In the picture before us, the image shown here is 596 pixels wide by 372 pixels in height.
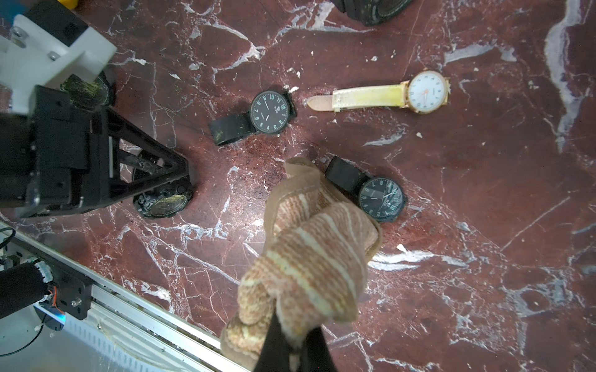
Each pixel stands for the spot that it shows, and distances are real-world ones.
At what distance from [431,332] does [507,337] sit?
0.201ft

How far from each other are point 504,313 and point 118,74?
1.581ft

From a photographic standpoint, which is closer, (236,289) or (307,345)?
(307,345)

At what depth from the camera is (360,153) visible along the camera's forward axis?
0.663ft

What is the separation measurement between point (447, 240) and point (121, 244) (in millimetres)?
412

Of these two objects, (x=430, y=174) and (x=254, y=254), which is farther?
(x=254, y=254)

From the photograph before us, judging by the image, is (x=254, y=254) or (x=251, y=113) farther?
(x=254, y=254)

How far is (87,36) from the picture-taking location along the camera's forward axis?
16.1cm

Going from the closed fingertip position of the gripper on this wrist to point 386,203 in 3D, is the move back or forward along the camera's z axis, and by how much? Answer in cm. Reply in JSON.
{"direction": "forward", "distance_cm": 9.7}

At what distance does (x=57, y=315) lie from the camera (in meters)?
0.370

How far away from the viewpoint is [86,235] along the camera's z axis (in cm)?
32.5

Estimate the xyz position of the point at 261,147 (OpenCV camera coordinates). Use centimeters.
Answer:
(-3.4, -3.6, 22.8)

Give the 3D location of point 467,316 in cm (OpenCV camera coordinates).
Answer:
(16.5, 11.8, 19.8)

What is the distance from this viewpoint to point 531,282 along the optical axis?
0.180 meters

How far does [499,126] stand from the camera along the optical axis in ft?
0.560

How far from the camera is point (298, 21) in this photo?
0.654ft

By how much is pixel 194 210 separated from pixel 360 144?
0.210 meters

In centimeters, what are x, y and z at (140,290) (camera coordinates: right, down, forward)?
(-22.5, 14.9, 31.0)

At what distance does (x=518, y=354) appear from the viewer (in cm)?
19.1

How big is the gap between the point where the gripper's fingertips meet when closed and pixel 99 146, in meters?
0.158

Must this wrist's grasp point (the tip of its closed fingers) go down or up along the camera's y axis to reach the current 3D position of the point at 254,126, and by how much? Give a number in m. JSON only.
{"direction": "up", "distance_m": 0.104}

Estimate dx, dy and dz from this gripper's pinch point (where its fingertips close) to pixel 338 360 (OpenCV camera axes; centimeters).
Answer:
(5.2, 13.9, 14.5)

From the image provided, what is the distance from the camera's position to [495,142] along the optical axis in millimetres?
173

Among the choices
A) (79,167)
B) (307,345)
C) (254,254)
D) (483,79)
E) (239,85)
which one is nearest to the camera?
(307,345)

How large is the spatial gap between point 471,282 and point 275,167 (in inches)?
8.37

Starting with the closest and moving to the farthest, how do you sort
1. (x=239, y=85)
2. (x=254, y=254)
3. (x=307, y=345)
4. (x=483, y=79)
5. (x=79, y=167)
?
(x=307, y=345)
(x=79, y=167)
(x=483, y=79)
(x=239, y=85)
(x=254, y=254)
